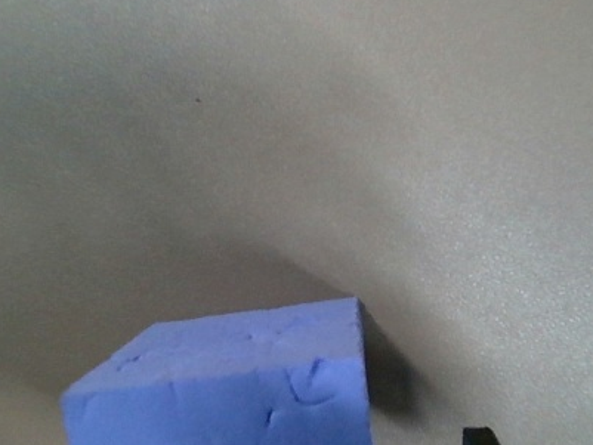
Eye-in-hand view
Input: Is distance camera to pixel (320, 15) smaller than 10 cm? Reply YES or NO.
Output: NO.
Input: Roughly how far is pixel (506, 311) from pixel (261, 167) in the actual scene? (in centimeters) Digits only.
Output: 8.3
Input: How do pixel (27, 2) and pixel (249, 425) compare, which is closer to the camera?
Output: pixel (249, 425)
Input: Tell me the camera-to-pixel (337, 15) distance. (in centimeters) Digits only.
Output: 16.2
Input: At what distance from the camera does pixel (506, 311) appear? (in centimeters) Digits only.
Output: 16.5
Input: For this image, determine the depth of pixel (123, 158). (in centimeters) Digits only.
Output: 17.0
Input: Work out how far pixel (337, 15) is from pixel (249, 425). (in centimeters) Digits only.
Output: 11.2
